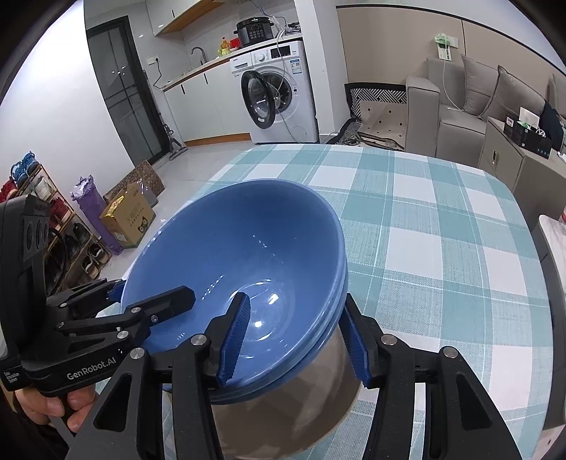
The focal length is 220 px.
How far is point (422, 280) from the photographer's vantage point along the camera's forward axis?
0.218m

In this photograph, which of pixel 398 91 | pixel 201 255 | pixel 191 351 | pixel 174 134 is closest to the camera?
pixel 191 351

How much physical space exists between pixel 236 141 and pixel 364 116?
1272 mm

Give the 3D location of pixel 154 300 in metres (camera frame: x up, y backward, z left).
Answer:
(-0.037, -0.121, 0.093)

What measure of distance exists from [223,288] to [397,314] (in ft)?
0.575

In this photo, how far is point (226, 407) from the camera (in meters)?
0.152

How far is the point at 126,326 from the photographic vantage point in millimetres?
91

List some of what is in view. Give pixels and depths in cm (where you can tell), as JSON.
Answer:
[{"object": "teal-and-white cloth", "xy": [425, 230], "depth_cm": 26.4}, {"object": "washing machine", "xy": [279, 96], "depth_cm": 131.1}, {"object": "grey-beige bowl", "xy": [283, 418], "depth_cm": 14.0}, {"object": "shoe rack", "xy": [53, 219]}]

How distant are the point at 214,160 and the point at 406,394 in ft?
6.717

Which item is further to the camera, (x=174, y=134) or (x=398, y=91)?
(x=174, y=134)

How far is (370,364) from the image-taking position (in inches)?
2.56

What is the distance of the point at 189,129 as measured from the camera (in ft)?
6.871

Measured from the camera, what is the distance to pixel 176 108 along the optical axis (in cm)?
188.6

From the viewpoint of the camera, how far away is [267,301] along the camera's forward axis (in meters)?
0.175

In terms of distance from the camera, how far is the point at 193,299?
0.148 m

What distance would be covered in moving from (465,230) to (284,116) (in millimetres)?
1564

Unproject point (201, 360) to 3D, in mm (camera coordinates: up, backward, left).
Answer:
(-41, -65, 33)

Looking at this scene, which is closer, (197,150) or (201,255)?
(201,255)
